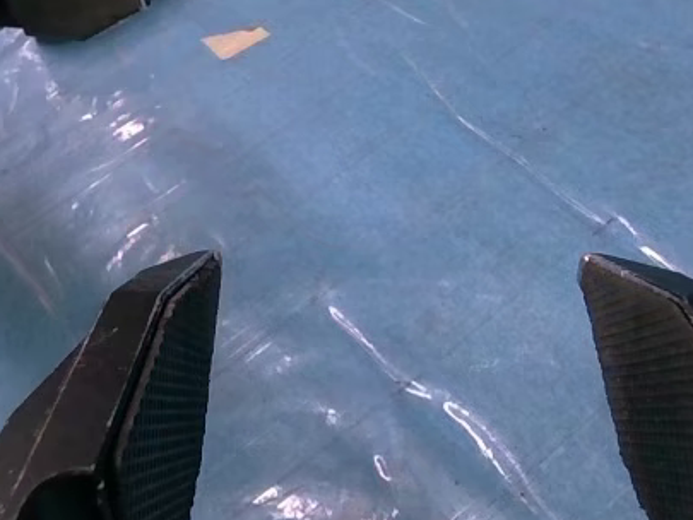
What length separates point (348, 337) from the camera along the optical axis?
18.9 cm

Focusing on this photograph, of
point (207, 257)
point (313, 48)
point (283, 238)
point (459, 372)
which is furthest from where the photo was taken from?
point (313, 48)

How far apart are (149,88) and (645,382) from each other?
255mm

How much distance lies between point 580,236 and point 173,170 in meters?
0.146

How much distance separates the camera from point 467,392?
17.0 centimetres

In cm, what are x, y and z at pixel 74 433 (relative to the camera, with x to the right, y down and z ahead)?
(-2.5, 1.6, 6.4)

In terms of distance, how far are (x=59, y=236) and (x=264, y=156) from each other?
0.266ft

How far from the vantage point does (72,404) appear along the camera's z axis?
0.218 feet

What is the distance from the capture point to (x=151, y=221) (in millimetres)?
237

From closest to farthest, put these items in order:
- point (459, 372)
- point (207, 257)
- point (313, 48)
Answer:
point (207, 257)
point (459, 372)
point (313, 48)

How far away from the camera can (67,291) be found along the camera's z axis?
22.6 centimetres

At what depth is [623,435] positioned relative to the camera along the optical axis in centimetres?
9.4

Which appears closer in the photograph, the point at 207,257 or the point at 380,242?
the point at 207,257

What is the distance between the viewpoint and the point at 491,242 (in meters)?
0.196

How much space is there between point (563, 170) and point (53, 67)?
0.825ft

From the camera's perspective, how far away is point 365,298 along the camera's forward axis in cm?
19.6

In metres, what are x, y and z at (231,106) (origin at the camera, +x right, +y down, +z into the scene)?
(-0.046, -0.061, 0.266)

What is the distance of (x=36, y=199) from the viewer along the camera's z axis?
0.264 meters

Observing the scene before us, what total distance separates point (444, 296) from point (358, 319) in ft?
0.080

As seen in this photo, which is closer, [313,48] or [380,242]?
[380,242]

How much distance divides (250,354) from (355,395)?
35mm

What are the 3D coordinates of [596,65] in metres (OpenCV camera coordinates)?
(0.084, -0.065, 0.226)

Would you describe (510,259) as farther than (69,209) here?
No
